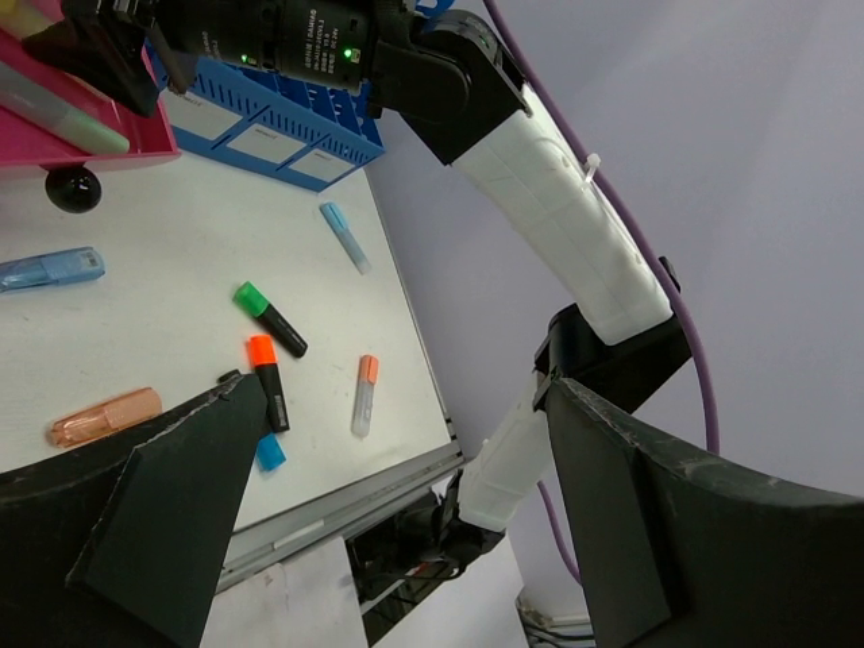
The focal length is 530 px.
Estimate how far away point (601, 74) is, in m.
0.817
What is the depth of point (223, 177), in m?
0.626
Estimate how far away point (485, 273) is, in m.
0.908
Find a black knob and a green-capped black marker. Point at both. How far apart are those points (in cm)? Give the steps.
Black knob: pixel (73, 188), depth: about 32.8 cm
Green-capped black marker: pixel (250, 300), depth: about 57.3 cm
Offset across the image: about 6.5 cm
Depth offset = 57.3 - 32.8 = 24.5 cm
Distance = sqrt(offset across the image^2 + depth offset^2) = sqrt(6.5^2 + 24.5^2) = 25.3 cm
